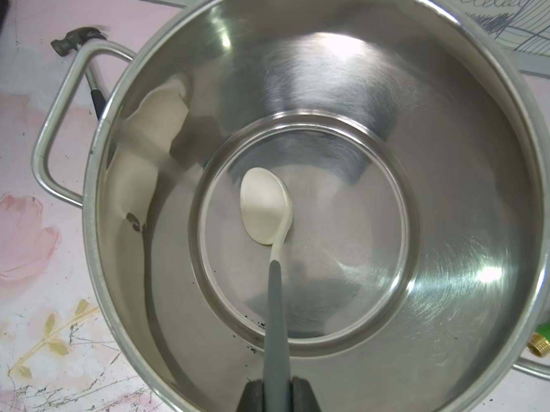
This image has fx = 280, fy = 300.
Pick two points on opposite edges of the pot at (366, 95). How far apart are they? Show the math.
Real size ≈ 26.2 cm
Edges: (99, 303), (546, 128)
Size in the image = √((546 − 99)² + (303 − 128)²) = 480 px
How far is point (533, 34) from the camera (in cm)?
31.4
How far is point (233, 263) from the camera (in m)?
0.321
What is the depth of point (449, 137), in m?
0.209
